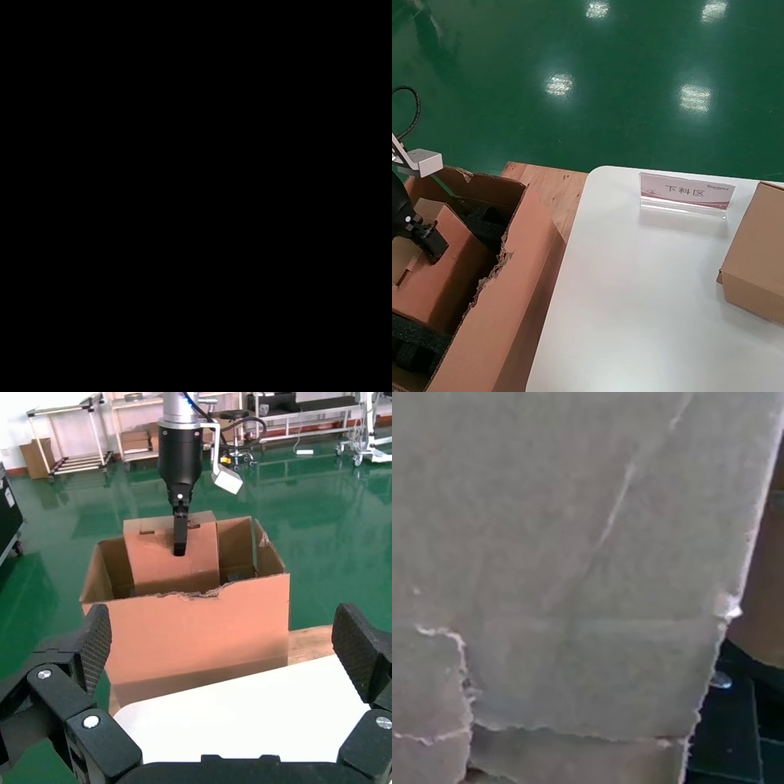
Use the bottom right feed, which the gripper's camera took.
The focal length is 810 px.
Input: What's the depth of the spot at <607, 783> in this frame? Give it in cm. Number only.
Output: 10.3
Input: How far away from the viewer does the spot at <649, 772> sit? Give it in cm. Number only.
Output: 10.3
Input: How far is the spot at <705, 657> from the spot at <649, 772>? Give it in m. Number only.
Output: 0.018
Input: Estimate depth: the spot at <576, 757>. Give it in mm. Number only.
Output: 100
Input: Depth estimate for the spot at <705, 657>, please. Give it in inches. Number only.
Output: 3.7
